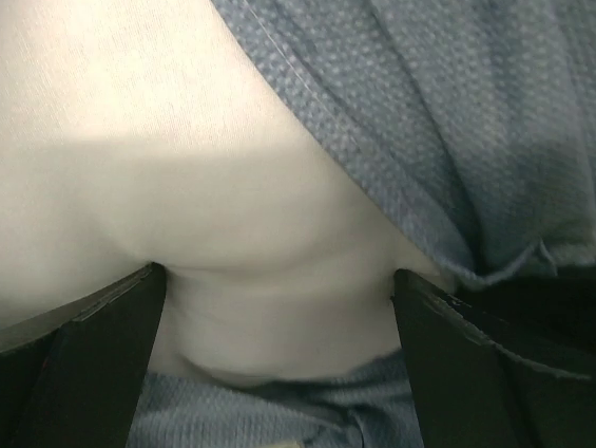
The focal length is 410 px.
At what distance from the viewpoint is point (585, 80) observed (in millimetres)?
108

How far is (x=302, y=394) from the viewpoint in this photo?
0.167 metres

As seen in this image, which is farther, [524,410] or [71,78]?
[71,78]

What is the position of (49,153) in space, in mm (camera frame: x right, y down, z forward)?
(-73, -21, 119)

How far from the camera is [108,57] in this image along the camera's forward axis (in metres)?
0.109

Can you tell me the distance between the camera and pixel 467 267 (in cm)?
13.4

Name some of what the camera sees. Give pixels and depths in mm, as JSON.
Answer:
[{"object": "pillow", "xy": [171, 162], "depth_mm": 120}]

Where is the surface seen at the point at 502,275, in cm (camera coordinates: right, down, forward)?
(6.7, 1.7, 13.5)

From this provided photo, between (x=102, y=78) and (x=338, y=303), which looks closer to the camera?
(x=102, y=78)

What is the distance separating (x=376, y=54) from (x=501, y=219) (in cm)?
6.3

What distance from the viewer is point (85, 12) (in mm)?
104

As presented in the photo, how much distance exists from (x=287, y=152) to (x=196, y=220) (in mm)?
35

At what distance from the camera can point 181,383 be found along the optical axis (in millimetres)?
166

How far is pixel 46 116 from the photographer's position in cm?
11.5

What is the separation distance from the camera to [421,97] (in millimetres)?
111

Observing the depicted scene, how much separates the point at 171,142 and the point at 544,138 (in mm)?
102

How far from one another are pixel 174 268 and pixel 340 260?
2.24 inches

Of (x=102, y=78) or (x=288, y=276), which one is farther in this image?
(x=288, y=276)
